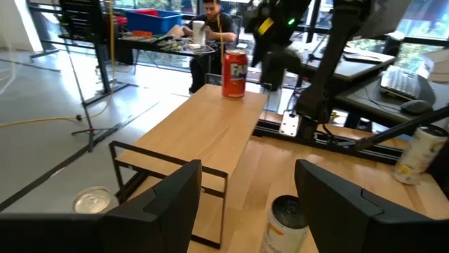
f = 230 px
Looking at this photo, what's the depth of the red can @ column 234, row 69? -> Around 56.6 cm
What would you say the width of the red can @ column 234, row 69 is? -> Around 6.3 cm
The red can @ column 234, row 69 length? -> Around 12.2 cm
